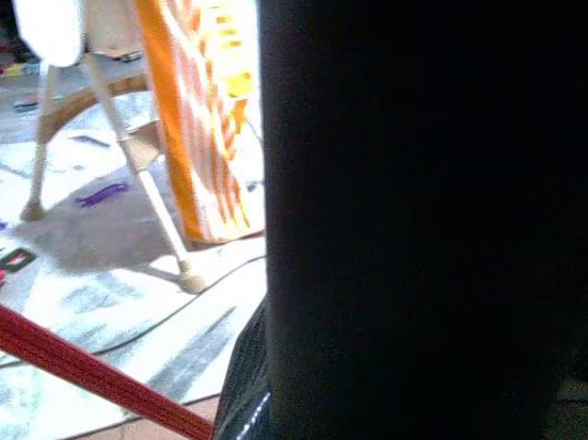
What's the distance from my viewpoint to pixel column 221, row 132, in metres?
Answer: 1.14 m
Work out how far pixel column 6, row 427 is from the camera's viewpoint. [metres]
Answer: 0.88 m
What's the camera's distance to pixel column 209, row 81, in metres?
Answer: 1.07 m
